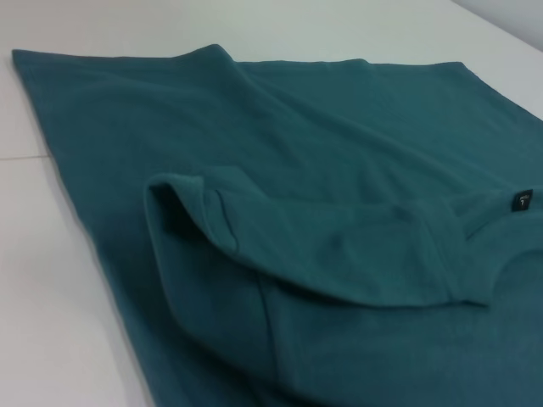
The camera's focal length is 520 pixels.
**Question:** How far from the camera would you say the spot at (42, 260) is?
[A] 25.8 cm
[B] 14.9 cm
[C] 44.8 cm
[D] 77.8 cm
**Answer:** [A]

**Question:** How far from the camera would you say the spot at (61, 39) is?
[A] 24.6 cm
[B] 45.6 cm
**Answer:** [B]

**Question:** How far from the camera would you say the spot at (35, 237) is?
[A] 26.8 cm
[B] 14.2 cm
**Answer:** [A]

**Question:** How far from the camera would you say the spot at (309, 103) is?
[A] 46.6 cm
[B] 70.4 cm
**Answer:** [A]

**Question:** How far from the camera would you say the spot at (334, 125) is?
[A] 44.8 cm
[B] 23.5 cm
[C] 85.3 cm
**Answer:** [A]

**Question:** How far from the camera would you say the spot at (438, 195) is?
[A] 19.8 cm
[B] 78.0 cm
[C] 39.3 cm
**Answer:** [C]

